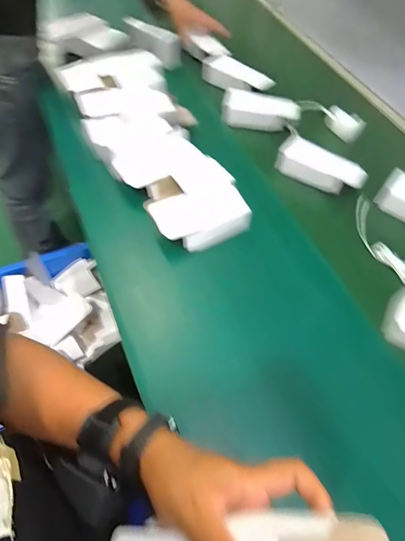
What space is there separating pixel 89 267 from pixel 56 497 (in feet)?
2.25

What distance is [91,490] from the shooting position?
1.019 ft

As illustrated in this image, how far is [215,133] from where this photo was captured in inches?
29.36

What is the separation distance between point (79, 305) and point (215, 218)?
0.53 metres

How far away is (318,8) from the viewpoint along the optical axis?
1479 mm

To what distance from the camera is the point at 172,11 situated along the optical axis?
0.84 meters

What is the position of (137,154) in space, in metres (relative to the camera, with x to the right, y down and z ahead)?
(-0.110, -0.198, 0.575)

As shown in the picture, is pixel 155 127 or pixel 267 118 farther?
pixel 267 118

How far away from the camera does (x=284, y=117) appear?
71.3cm

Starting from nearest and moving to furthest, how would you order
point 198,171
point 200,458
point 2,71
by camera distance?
point 200,458
point 198,171
point 2,71

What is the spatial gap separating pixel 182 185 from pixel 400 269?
389mm

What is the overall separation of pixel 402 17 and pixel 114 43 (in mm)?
1399

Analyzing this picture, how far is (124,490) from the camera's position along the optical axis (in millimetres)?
308

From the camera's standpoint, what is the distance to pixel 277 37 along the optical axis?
1140 mm

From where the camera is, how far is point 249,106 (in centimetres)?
72.3

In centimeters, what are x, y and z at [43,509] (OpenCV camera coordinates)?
(-16.5, 24.8, 34.9)

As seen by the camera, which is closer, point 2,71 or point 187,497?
point 187,497

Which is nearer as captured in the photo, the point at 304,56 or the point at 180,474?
the point at 180,474

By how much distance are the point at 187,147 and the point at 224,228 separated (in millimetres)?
175

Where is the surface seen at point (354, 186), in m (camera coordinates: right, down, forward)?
(0.271, -0.149, 0.599)

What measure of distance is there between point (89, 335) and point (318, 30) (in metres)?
1.66

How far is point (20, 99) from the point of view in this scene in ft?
2.34

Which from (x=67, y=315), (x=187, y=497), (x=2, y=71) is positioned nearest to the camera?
(x=187, y=497)
